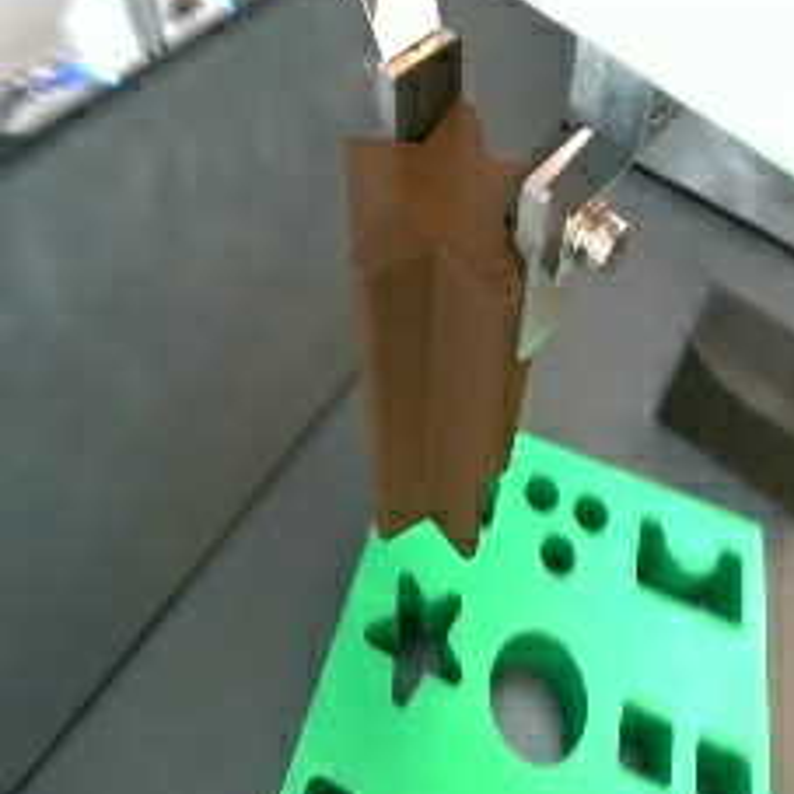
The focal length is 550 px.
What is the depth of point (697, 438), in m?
0.422
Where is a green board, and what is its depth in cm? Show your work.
Pixel: (634, 603)
Opposite edges: (341, 626), (764, 626)
Span in pixels = 764 - 341 = 423 px
Physical span: about 24.1 cm
Depth = focal length * physical span / span in pixels = 550 * 24.1 / 423 = 31.3 cm
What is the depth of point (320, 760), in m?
0.273
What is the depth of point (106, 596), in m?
0.331
